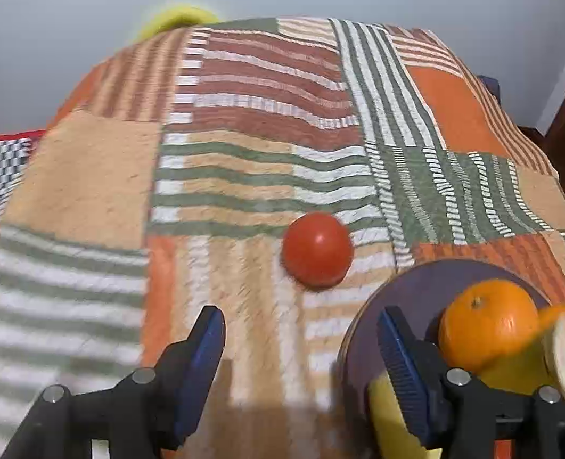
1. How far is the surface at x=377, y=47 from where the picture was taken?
42.2 centimeters
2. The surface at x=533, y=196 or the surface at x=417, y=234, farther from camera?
the surface at x=533, y=196
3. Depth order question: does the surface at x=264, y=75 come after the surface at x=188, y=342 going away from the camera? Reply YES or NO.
YES
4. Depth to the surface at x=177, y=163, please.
26.3 centimeters
